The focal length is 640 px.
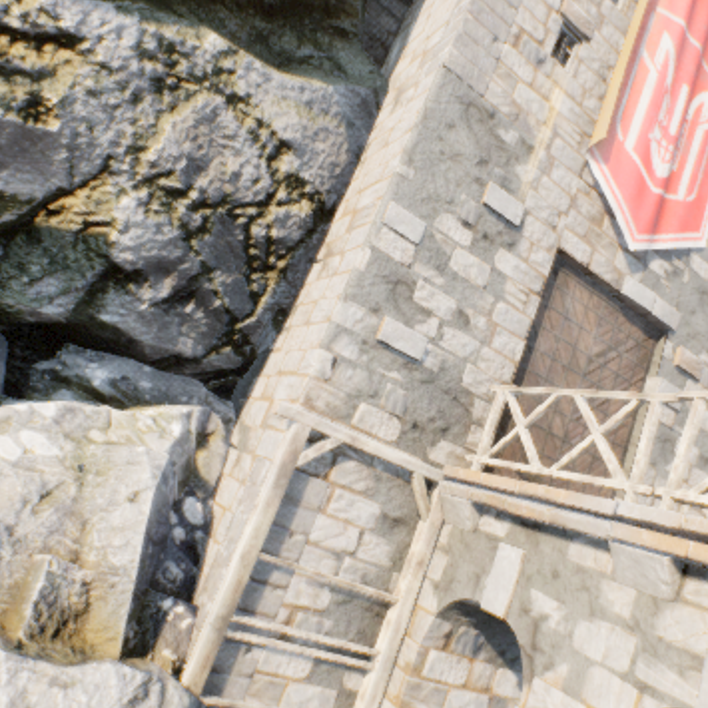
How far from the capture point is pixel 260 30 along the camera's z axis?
993cm

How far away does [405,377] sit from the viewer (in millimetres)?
8620

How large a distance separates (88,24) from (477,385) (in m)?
6.53

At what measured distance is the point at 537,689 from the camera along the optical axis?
6.17m

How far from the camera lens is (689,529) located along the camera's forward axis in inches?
202

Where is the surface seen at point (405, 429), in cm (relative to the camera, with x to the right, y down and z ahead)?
(75, 101, 860)

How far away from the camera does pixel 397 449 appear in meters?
8.54

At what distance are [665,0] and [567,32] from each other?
2.55 m

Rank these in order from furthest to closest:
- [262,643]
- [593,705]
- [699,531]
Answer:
[262,643] → [593,705] → [699,531]

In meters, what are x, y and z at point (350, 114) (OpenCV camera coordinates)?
(-0.01, -3.86, 10.27)

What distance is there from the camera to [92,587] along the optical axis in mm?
7118

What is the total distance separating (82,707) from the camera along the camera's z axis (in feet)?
19.7

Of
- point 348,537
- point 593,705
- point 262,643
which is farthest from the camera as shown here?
point 348,537

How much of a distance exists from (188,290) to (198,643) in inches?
169

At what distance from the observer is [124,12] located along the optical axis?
25.5 feet

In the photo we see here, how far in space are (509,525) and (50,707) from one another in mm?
4782

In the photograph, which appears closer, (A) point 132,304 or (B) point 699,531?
(B) point 699,531

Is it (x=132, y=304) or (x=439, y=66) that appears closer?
(x=132, y=304)

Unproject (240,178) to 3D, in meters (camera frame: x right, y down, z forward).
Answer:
(-1.51, -2.45, 9.07)

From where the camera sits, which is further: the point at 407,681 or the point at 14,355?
the point at 14,355

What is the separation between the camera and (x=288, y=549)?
785cm

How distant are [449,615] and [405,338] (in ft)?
11.7

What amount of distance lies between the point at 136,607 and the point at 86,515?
3.72ft
